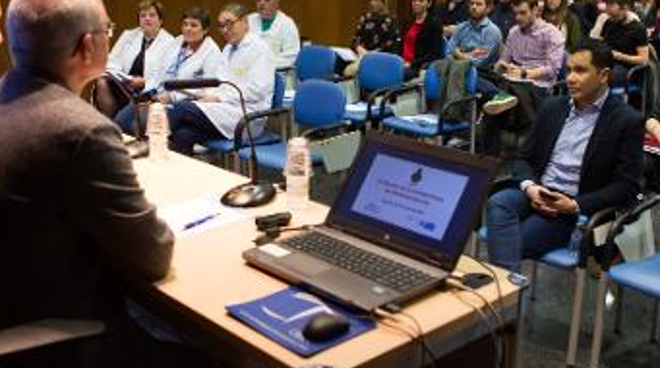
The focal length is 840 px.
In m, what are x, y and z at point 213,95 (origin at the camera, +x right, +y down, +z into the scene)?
(-0.67, -0.50, 4.83)

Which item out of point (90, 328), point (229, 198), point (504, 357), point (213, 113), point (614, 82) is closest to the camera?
point (90, 328)

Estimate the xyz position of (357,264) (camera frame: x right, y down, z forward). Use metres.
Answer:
(0.06, 0.17, 1.74)

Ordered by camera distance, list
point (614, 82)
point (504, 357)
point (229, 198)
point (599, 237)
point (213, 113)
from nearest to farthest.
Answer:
point (504, 357) → point (229, 198) → point (599, 237) → point (213, 113) → point (614, 82)

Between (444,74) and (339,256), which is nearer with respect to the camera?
(339,256)

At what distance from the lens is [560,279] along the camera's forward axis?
3.96 meters

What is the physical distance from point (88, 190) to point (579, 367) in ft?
7.21

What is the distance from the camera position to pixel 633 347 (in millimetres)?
3268

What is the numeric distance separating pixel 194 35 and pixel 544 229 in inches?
107

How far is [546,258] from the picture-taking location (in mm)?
3135

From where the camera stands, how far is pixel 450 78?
548cm

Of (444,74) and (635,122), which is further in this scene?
(444,74)

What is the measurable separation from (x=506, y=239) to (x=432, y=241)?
1521 millimetres

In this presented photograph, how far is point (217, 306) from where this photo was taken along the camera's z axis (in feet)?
5.23

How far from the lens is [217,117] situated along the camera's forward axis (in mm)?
4726

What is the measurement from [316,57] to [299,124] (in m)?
1.30

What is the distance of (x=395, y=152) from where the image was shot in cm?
189

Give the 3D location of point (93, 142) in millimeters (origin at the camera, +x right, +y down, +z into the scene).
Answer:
(-422, -74, 1497)

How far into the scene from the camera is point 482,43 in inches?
263

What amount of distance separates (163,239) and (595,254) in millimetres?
1928

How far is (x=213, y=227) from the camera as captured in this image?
203 centimetres

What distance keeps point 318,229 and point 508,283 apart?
0.45m

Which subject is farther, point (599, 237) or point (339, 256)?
point (599, 237)
